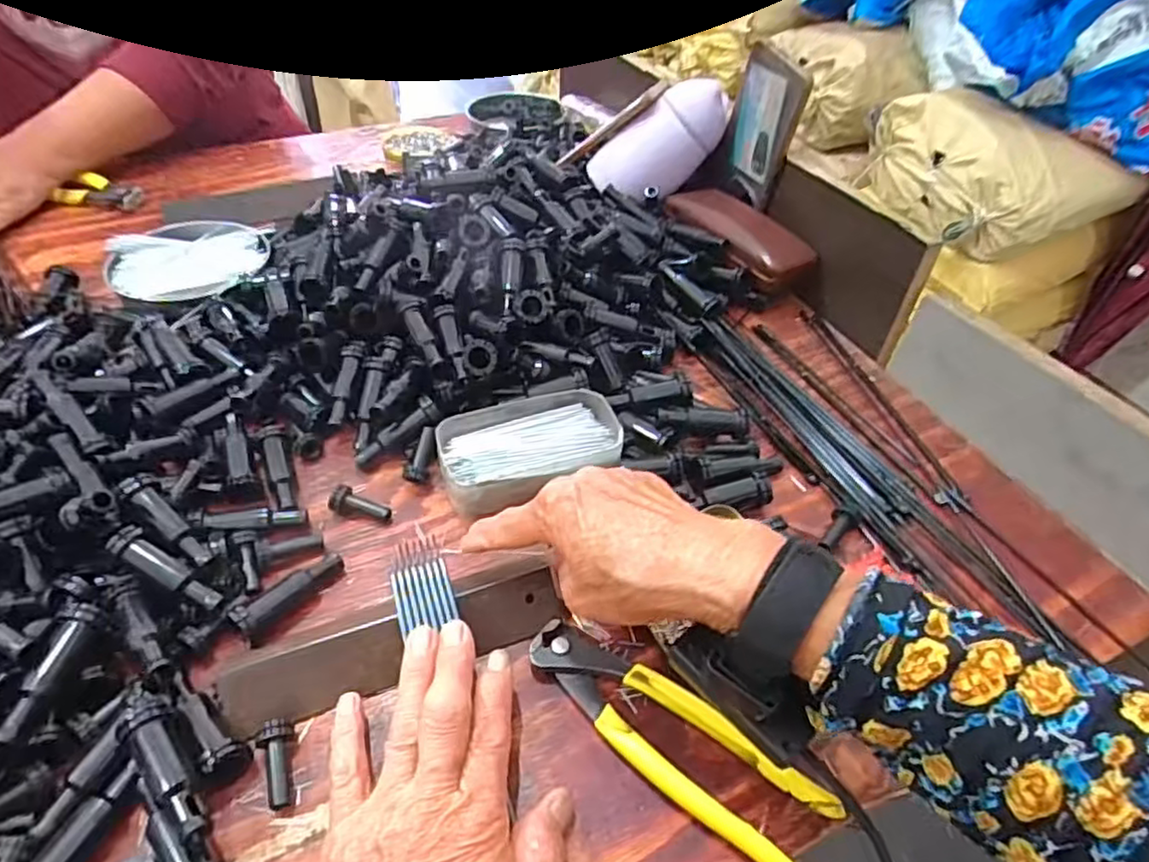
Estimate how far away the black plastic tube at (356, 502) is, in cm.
43.8
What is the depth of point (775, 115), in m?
0.601
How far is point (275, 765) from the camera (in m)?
0.322
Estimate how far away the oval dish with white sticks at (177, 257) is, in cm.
60.4
